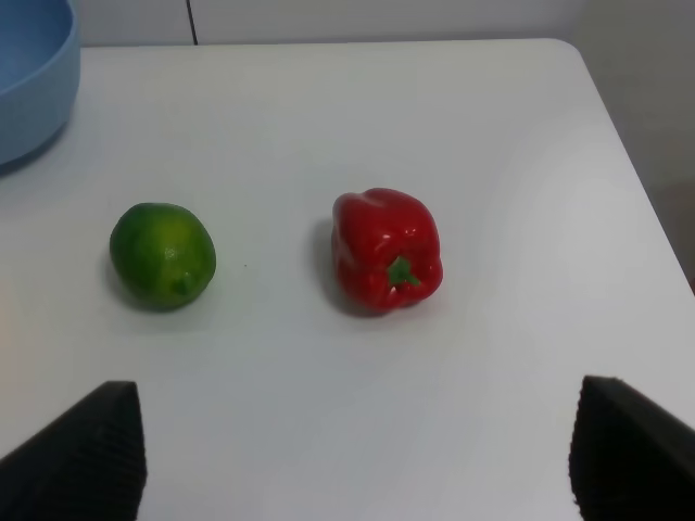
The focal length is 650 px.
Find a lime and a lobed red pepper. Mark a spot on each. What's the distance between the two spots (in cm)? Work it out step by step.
Lime: pixel (160, 246), depth ≈ 42.0 cm
Lobed red pepper: pixel (387, 265), depth ≈ 42.1 cm
Gap across the image ≈ 14.6 cm
Depth gap = 42.1 - 42.0 = 0.1 cm
Straight-line distance = √(gap across the image² + depth gap²) = √(14.6² + 0.1²) = 14.6 cm
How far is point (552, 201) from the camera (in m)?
0.527
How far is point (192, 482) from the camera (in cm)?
37.9
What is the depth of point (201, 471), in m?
0.383
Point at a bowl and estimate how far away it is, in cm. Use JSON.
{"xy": [39, 40], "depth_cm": 57.2}
